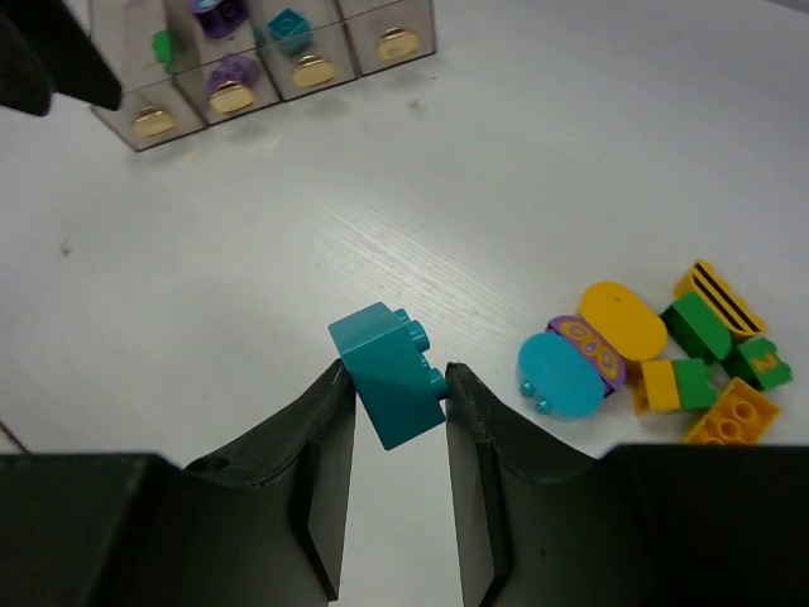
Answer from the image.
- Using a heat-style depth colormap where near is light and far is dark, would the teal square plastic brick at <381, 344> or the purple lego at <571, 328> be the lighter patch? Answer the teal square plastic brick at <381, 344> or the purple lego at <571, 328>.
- The teal square plastic brick
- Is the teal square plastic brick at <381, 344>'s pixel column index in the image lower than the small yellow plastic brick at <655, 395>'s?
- Yes
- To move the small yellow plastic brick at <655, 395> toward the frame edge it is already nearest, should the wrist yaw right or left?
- Left
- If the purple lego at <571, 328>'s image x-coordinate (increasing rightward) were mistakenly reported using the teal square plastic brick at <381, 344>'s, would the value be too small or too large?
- Too small
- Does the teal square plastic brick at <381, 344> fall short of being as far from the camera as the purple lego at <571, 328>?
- Yes
